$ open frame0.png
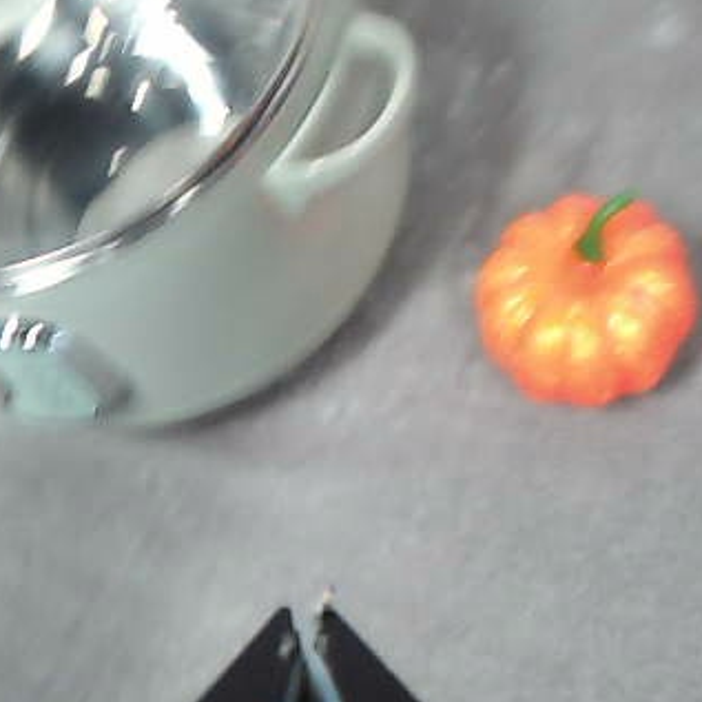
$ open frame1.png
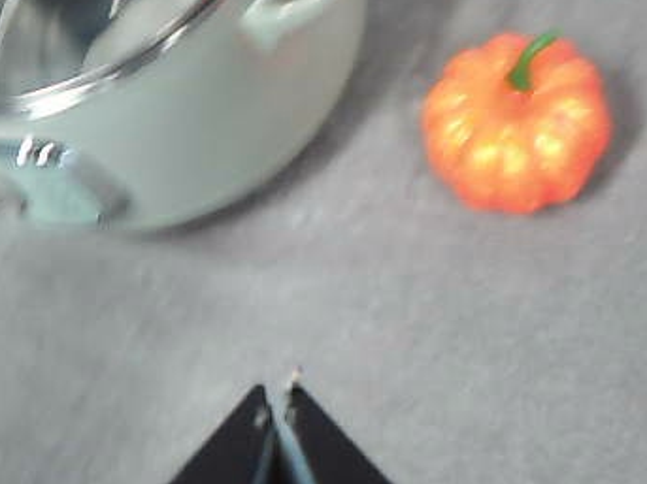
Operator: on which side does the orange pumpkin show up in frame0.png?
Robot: Right.
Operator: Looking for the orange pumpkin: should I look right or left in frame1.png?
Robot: Right.
